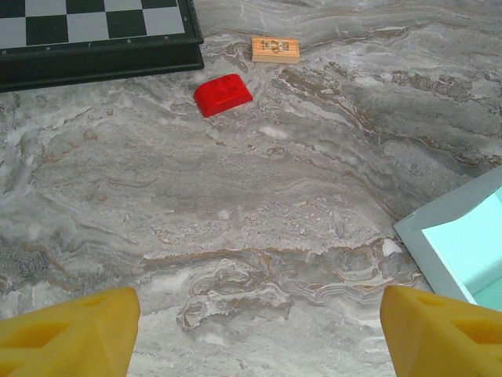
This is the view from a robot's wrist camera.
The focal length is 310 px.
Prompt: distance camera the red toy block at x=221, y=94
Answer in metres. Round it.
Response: 0.35

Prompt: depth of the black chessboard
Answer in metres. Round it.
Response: 0.31

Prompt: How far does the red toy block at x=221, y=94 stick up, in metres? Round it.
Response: 0.02

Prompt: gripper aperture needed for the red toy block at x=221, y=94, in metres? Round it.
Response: 0.04

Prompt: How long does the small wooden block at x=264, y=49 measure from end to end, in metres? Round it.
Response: 0.06

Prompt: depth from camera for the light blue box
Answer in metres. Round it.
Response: 0.34

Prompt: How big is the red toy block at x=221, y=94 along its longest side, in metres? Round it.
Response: 0.06

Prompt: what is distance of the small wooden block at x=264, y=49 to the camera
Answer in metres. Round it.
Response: 0.39

